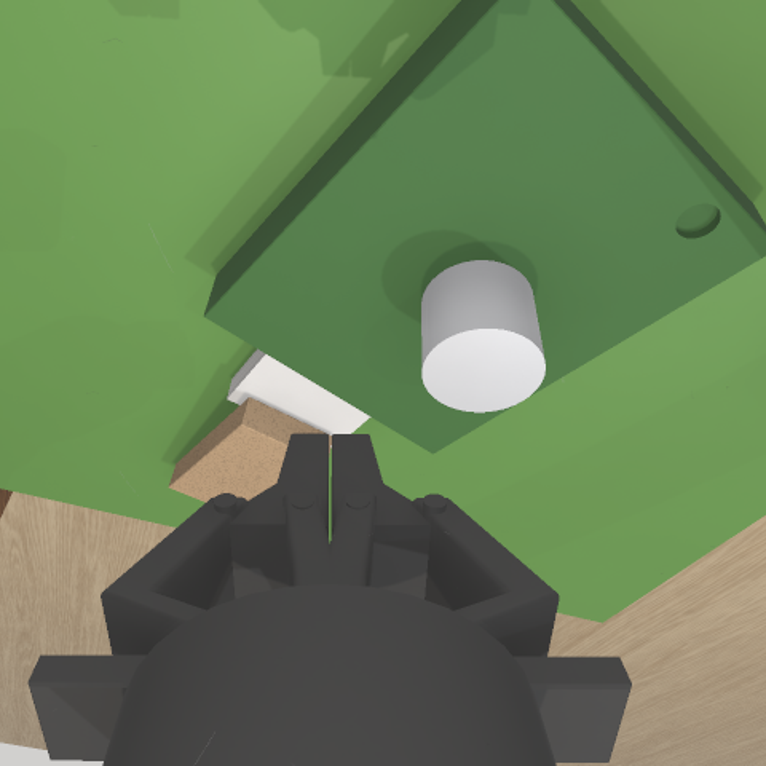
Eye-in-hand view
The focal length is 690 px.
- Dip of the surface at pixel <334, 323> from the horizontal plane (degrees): 0 degrees
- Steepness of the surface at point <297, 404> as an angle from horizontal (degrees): 0 degrees
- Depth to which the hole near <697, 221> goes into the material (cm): 0.4 centimeters
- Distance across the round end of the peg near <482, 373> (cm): 4.6 centimeters
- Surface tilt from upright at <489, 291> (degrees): 0 degrees
